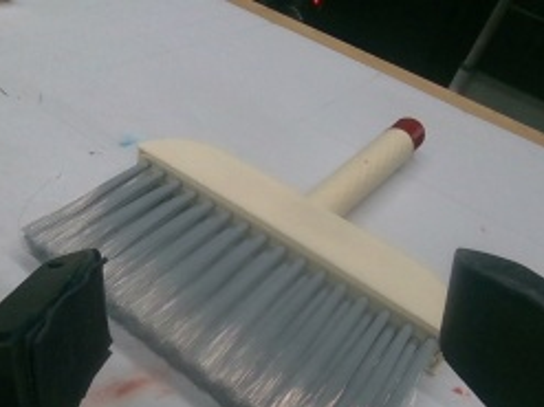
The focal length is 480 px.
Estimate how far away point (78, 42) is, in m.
0.338
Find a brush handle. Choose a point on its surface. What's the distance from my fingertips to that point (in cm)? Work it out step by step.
Where the fingertips would meet: at (275, 291), depth ≈ 11.2 cm
Brush handle: at (366, 170), depth ≈ 25.3 cm
Ahead = object depth − fingertip depth = 25.3 − 11.2 = 14.1 cm
Right of the fingertips ≈ 6.0 cm
Down from the fingertips ≈ -5.6 cm
Total distance = √(ahead² + right² + down²) = √(14.1² + 6.0² + (-5.6)²) = 16.3 cm
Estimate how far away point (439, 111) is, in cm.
39.4
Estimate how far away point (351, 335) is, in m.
0.180
